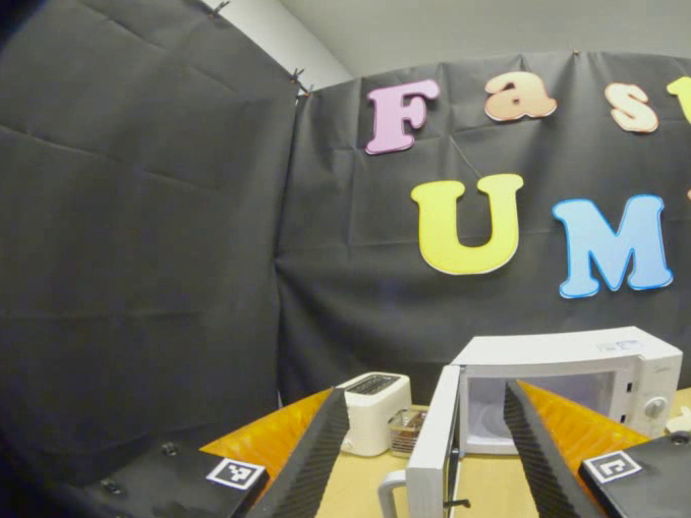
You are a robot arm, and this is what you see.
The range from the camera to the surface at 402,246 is ninety-nine centimetres.
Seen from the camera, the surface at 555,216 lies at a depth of seventy-nine centimetres.
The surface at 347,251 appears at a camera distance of one hundred seven centimetres.
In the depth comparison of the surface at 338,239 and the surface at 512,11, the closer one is the surface at 338,239.
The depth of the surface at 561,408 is ten centimetres.
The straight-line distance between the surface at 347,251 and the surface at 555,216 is sixty-seven centimetres.
